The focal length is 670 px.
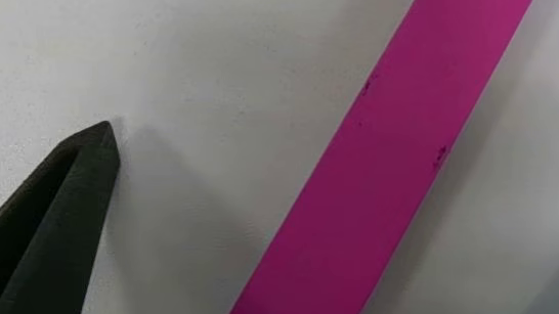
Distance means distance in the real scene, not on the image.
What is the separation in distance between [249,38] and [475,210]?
5.7cm

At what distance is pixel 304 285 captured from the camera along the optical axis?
0.116m

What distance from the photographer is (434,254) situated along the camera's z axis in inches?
5.09

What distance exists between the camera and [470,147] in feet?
0.438

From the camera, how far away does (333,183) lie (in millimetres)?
119

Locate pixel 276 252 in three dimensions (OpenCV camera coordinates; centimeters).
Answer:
(0.0, 1.7, 11.7)

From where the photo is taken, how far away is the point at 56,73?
0.445 ft

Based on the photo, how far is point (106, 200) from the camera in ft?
0.411

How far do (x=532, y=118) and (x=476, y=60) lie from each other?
0.021 metres

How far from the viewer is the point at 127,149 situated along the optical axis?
0.133m

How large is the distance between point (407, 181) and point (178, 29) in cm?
5.6

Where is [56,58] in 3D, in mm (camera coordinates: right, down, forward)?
(-44, -19, 136)

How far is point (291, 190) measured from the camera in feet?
0.431

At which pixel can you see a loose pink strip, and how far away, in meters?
[388,150], 0.120 meters
